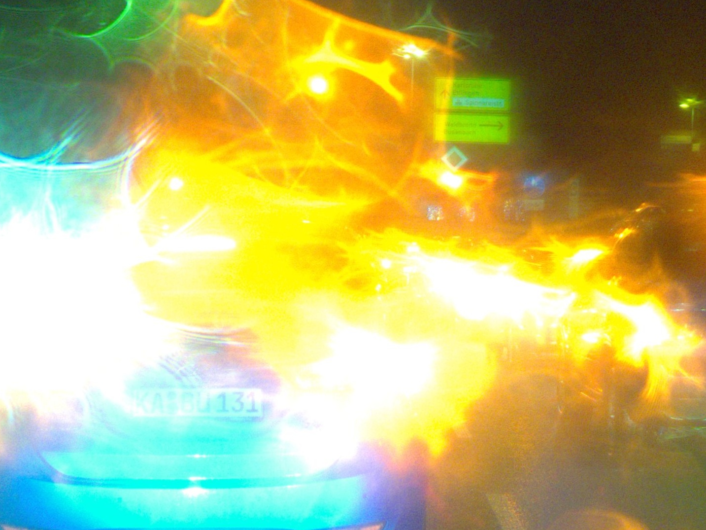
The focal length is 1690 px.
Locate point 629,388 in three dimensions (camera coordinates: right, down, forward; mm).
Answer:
(1801, 800, 10995)

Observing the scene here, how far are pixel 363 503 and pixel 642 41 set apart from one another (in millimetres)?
45092

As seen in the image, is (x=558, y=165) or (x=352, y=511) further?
(x=558, y=165)

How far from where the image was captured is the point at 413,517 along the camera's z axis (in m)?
6.11

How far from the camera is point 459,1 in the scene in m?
49.9

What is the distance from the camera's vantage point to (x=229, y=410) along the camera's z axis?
6072mm

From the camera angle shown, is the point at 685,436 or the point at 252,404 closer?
the point at 252,404

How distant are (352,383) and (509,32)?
4477 cm

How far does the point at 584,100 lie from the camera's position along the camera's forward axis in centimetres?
4612

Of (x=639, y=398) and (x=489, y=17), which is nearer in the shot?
(x=639, y=398)

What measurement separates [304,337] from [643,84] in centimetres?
4490

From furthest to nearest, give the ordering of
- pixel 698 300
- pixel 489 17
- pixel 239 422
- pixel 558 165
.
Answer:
pixel 489 17 > pixel 558 165 > pixel 698 300 > pixel 239 422

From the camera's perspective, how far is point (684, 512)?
9930 millimetres

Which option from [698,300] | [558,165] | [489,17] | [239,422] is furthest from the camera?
[489,17]

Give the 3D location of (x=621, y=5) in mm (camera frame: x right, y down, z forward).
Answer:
(7878, -7581, 49566)

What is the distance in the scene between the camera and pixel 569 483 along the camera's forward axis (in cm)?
1045

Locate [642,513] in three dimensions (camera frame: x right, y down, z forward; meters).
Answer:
(1.67, 1.42, 9.74)

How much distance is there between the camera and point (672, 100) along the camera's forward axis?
48.6m

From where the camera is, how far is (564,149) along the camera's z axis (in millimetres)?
50246

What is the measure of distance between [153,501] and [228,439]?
34cm

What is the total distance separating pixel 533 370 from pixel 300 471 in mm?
13266

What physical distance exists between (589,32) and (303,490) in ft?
148

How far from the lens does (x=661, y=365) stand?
33.7ft
